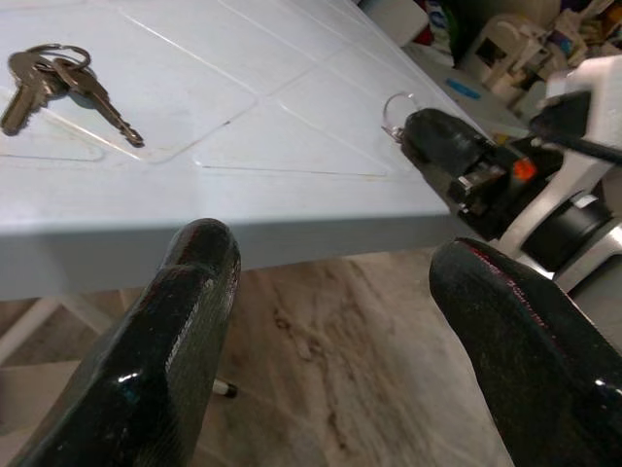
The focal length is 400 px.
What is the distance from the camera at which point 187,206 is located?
16.2cm

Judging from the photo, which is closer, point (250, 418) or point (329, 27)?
point (329, 27)

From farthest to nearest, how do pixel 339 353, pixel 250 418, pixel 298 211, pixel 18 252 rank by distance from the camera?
1. pixel 339 353
2. pixel 250 418
3. pixel 298 211
4. pixel 18 252

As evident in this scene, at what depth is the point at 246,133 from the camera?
0.706 ft

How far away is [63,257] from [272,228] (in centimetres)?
8.3

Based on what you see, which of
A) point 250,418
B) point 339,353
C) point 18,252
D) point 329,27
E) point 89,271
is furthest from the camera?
point 339,353

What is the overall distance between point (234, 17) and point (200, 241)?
300 mm

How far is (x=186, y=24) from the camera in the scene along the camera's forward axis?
10.54 inches

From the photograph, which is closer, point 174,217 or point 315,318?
point 174,217

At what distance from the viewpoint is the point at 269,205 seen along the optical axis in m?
0.185

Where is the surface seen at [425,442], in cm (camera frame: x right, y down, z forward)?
(28.5, 54.4, 102.3)

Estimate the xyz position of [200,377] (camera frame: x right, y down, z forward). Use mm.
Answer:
(-21, 25, 70)

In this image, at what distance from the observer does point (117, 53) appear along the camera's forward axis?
207mm

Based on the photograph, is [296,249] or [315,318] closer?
[296,249]

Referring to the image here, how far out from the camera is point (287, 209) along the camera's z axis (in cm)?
18.8

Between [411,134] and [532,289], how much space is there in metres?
0.233

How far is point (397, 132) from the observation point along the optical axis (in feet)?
1.022

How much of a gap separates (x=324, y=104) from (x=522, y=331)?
0.249 metres

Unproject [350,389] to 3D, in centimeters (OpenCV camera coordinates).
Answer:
(8.8, 40.2, 101.5)

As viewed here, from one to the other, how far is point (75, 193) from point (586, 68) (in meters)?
0.221

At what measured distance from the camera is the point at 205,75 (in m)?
0.236

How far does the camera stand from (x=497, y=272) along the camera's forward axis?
0.077 metres

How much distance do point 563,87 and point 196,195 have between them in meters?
0.177
